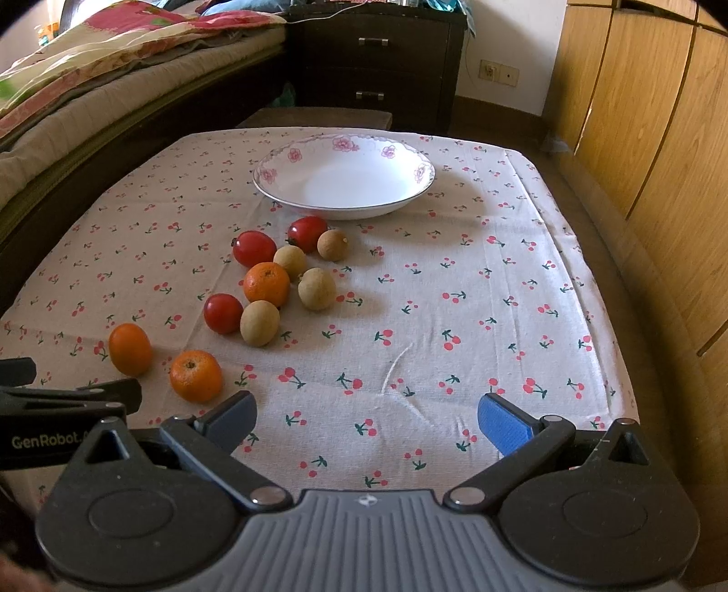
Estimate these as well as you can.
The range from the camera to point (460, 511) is 5 centimetres.
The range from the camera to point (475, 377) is 21 centimetres.
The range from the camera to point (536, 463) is 6 centimetres.
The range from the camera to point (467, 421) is 19 centimetres.
